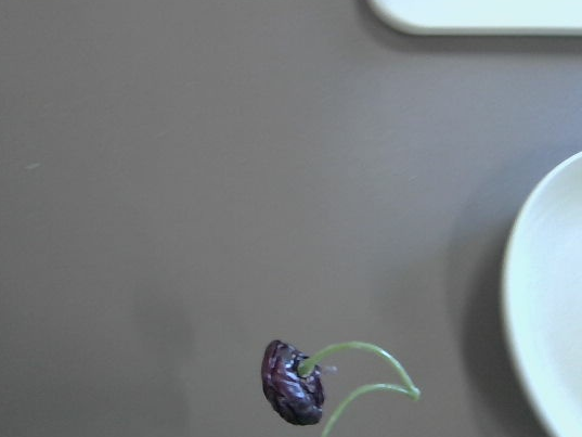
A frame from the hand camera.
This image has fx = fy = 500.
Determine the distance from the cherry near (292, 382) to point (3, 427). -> 15.5 cm
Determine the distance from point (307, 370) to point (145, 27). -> 24.9 cm
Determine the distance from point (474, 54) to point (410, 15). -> 5.0 cm
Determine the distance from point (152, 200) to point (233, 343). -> 8.9 cm
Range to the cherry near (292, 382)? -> 15.2 cm
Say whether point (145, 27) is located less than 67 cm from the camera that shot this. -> yes
